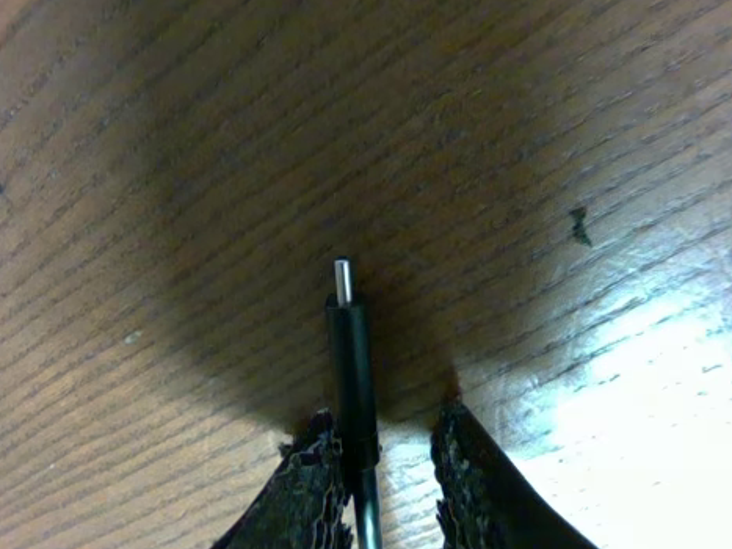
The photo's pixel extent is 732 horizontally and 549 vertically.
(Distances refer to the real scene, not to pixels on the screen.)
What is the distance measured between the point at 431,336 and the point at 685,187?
1.79 inches

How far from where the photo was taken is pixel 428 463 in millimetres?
98

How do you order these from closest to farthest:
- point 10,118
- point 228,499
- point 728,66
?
point 728,66
point 10,118
point 228,499

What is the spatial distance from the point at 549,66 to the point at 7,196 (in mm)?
95

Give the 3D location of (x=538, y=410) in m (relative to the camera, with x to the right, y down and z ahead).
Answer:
(0.031, 0.024, 0.090)

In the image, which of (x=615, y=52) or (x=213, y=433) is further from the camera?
(x=213, y=433)

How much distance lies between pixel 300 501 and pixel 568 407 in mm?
49

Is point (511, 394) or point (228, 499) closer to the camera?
point (511, 394)

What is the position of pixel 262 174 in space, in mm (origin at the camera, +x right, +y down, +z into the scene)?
(-17, -16, 84)

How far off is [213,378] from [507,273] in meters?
0.059

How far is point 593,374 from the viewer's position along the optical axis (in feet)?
0.283

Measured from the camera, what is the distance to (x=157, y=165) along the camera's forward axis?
8.6 centimetres

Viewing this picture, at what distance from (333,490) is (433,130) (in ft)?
0.187

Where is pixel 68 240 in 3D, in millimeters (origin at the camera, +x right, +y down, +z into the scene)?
(-55, -6, 94)

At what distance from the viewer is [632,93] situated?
0.231 ft

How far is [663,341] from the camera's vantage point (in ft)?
0.269

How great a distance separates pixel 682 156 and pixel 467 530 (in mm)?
60

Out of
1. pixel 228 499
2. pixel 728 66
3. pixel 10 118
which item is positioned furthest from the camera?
pixel 228 499

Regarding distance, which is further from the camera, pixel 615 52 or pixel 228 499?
pixel 228 499

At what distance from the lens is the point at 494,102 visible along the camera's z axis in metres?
0.074

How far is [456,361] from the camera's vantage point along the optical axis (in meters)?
0.090

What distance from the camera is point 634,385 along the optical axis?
0.086 meters

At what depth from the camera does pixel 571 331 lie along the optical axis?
0.084 m
